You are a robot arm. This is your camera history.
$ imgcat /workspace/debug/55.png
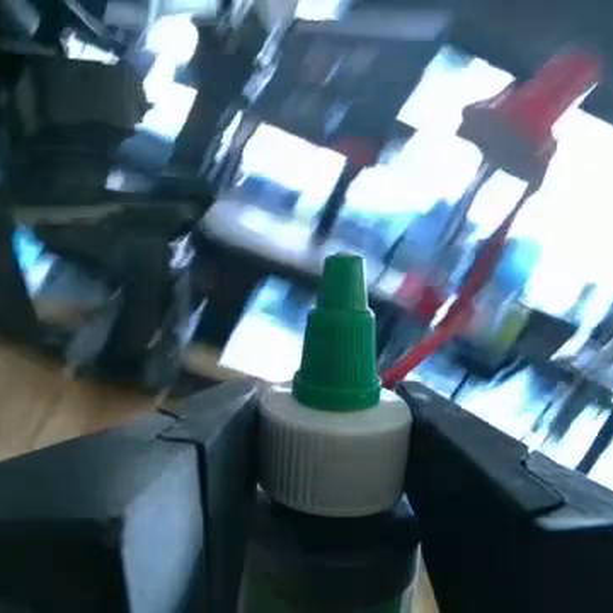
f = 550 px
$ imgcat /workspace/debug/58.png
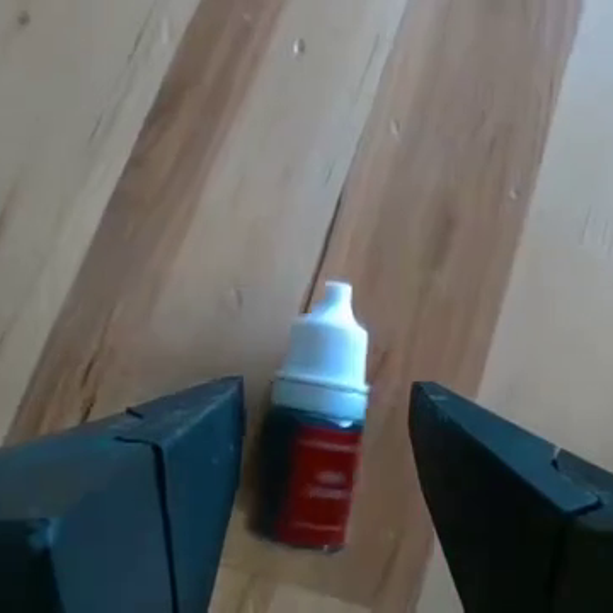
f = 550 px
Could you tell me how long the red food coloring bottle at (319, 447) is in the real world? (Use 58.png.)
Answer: 5.1 cm
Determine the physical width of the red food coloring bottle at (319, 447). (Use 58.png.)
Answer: 1.7 cm
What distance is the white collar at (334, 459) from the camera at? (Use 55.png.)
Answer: 8.5 cm
